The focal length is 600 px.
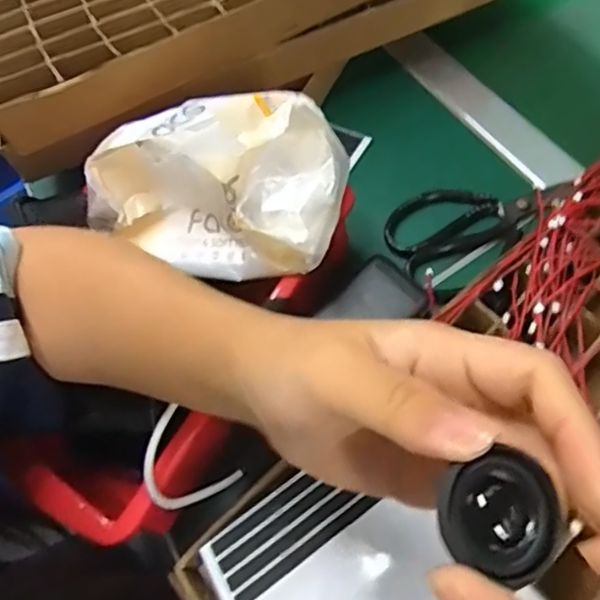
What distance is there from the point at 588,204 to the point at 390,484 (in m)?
0.26

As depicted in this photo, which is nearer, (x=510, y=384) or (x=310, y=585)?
(x=510, y=384)

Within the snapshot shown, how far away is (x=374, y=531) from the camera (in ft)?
1.09

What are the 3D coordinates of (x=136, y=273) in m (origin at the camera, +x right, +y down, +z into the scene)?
(-0.076, -0.016, 0.294)

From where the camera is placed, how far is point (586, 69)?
56.7 centimetres

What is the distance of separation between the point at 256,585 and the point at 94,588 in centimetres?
7.7

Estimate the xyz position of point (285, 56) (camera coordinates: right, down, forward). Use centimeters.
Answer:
(-1.2, -19.3, 44.5)

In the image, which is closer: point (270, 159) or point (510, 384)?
point (510, 384)

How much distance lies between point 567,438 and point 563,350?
0.20 metres

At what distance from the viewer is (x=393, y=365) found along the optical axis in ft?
0.61

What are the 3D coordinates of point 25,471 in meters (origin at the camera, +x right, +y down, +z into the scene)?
(-0.137, 0.082, 0.344)

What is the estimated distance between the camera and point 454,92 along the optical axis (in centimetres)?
55.2

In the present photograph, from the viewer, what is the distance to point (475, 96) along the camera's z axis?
56.2 cm

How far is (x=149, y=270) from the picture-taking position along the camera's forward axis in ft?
0.96

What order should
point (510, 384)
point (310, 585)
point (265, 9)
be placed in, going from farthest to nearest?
point (265, 9) → point (310, 585) → point (510, 384)

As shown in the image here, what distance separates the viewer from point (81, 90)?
0.40 meters

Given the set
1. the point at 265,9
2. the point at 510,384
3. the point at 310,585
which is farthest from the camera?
the point at 265,9

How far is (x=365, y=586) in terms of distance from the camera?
1.074 ft

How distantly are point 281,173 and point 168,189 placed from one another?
0.310 feet

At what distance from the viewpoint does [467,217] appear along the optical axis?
1.444ft

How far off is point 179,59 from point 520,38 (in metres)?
0.35
